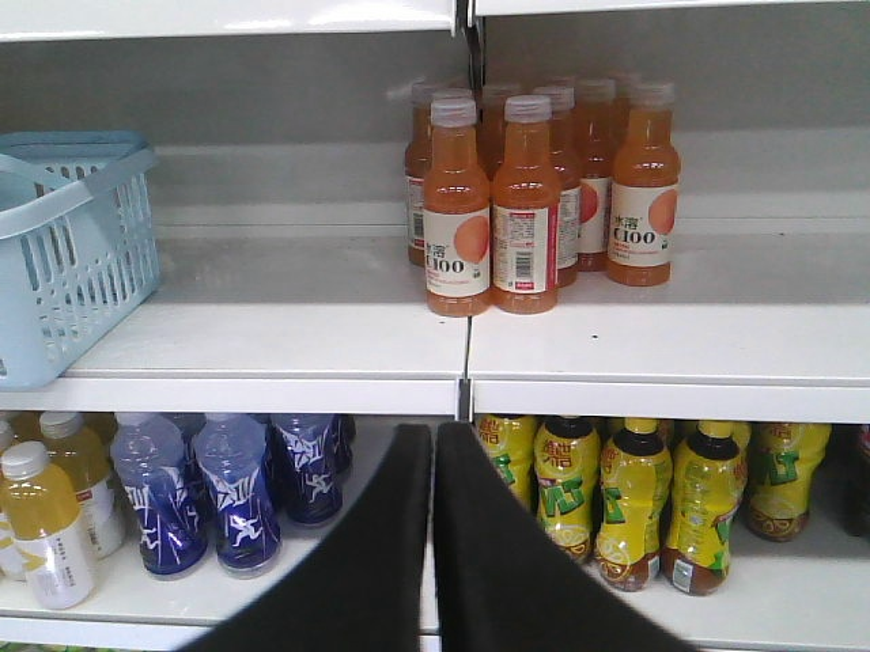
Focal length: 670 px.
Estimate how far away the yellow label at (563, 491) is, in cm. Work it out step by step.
Actual size ≈ 5.4 cm
Opposite edges: (538, 490), (591, 494)
Apparent size = sqrt((591 - 538)^2 + (494 - 490)^2) = 53 px
Distance from the camera = focal length * actual size / apparent size = 670 * 5.4 / 53 = 68.3 cm
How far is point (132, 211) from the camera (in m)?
0.661
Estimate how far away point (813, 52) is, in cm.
72.6
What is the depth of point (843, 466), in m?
0.799
